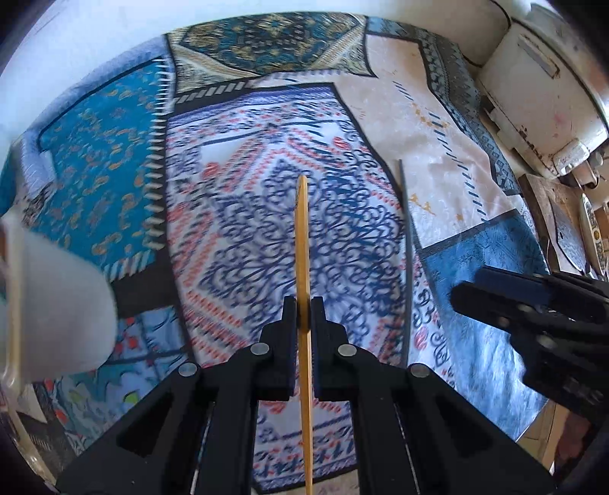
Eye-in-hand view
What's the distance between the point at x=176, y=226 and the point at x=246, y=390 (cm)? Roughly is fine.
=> 12
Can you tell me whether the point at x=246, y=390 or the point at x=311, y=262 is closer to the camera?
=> point at x=246, y=390
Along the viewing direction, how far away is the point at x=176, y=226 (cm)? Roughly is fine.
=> 14
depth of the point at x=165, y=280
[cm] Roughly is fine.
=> 13
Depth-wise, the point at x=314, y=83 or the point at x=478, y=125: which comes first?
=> point at x=314, y=83
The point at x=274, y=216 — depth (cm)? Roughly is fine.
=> 15
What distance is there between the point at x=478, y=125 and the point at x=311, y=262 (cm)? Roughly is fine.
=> 33
